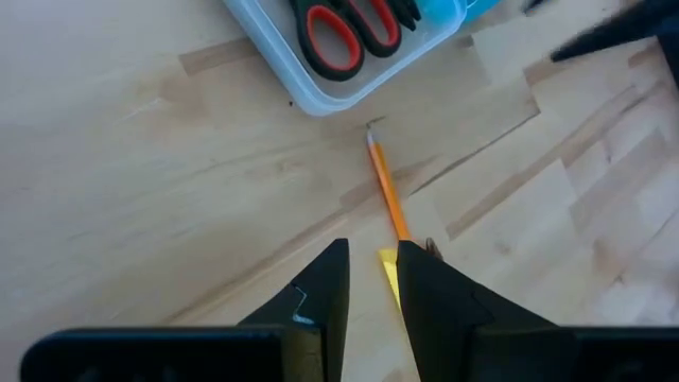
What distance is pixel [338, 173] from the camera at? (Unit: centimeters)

22

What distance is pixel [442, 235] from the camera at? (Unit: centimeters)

25

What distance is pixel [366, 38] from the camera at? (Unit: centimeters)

22

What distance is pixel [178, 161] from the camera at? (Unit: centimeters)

18

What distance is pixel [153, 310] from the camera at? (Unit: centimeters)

16

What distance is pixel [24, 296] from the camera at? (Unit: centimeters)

14

